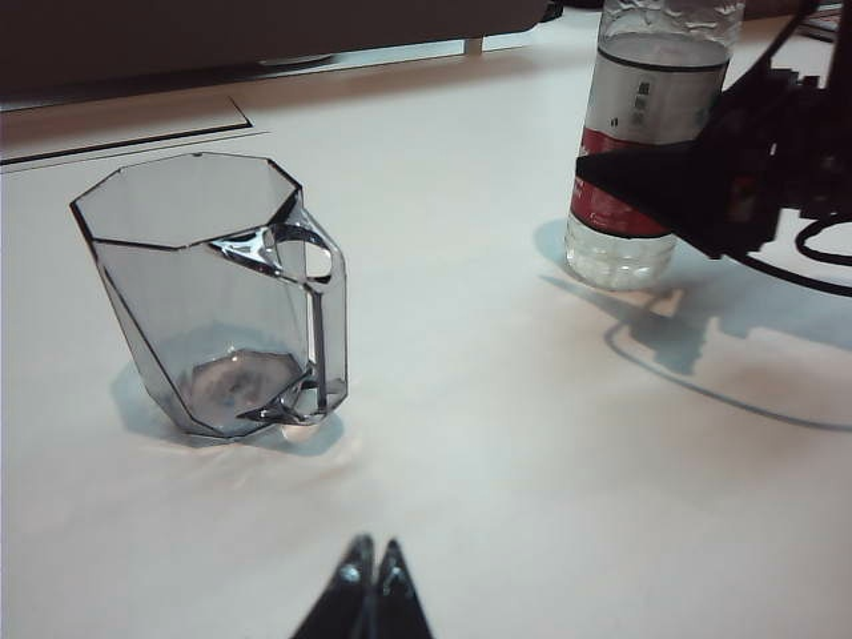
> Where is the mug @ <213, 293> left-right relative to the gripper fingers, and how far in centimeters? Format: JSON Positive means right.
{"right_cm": -7.4}
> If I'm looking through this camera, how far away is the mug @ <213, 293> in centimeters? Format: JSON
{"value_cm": 22.2}
